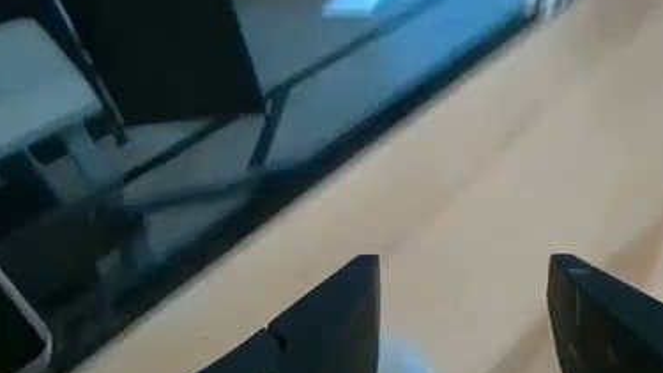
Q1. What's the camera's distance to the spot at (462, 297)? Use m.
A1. 0.179 m

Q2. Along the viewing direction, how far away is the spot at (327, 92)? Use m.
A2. 2.056 m

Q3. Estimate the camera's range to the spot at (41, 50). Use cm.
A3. 60.9 cm

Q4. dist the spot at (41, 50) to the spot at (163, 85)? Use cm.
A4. 131.5 cm

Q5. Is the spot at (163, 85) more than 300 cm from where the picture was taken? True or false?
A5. false

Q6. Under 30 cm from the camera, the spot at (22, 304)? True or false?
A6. true

